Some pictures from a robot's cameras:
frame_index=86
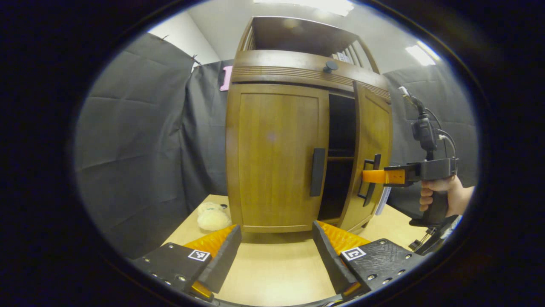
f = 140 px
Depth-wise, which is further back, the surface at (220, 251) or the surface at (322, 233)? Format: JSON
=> {"value": "surface at (322, 233)"}
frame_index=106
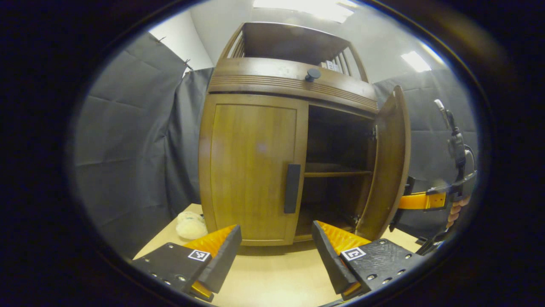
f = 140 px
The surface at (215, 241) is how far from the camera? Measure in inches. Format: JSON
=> {"value_in": 3.6}
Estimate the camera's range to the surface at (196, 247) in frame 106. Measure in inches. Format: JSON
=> {"value_in": 3.0}
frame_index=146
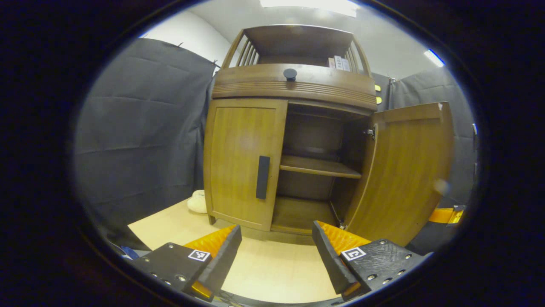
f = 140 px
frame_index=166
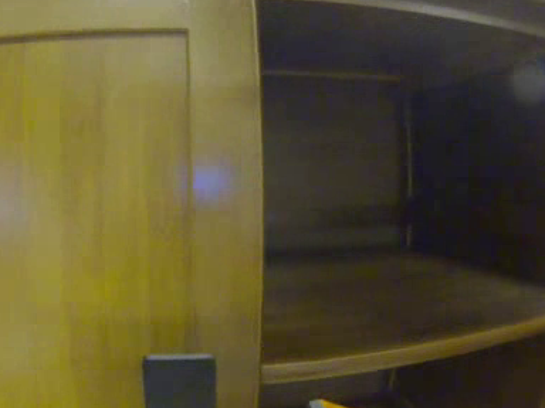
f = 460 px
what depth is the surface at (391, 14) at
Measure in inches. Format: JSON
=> {"value_in": 9.2}
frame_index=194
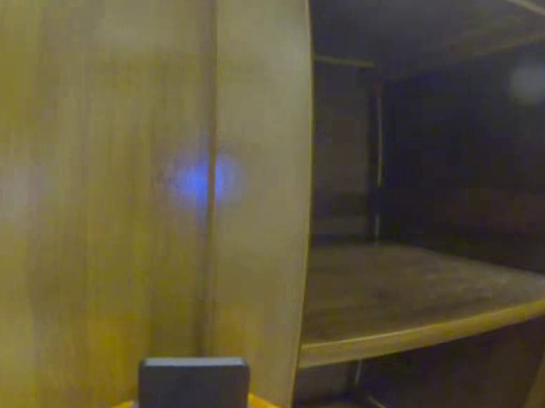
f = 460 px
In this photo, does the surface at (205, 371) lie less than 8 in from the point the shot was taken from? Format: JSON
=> {"value": true}
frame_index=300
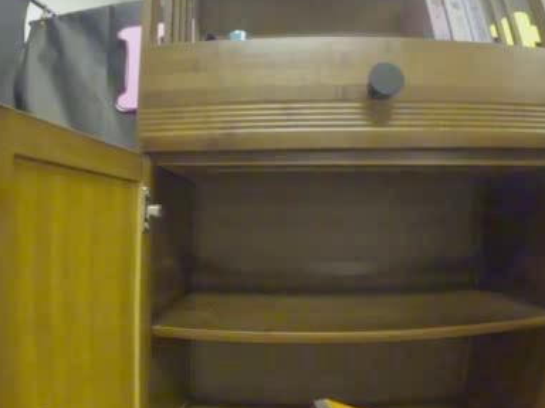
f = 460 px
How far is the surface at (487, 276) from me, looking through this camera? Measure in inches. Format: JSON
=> {"value_in": 24.7}
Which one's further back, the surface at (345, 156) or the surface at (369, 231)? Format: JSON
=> {"value": "surface at (369, 231)"}
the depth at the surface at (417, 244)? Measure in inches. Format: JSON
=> {"value_in": 25.9}
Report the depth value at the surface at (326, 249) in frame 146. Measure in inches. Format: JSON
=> {"value_in": 3.1}
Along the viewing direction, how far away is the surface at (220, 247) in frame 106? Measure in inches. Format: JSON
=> {"value_in": 3.4}
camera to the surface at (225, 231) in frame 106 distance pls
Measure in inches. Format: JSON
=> {"value_in": 4.5}
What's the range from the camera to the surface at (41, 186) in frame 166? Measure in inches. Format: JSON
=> {"value_in": 6.9}
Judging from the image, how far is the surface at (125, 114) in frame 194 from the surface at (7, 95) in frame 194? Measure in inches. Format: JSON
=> {"value_in": 1.7}
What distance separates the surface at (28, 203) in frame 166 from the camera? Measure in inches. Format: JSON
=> {"value_in": 6.8}
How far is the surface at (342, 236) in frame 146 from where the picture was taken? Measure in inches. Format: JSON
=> {"value_in": 3.5}
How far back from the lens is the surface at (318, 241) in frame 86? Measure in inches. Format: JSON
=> {"value_in": 4.1}
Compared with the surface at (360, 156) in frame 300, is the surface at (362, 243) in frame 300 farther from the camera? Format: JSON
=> {"value": true}
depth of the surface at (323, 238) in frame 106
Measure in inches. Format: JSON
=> {"value_in": 3.8}
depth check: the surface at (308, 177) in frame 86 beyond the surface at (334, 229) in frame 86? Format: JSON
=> {"value": true}
